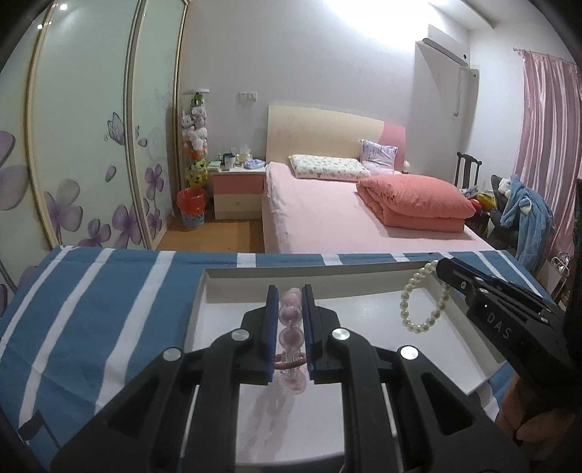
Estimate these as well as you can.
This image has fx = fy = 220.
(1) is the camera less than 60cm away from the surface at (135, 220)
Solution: no
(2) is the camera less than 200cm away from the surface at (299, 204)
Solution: yes
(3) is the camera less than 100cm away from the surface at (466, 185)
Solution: no
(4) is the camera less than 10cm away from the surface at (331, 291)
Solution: no
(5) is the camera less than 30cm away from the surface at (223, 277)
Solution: yes
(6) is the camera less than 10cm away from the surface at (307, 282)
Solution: no
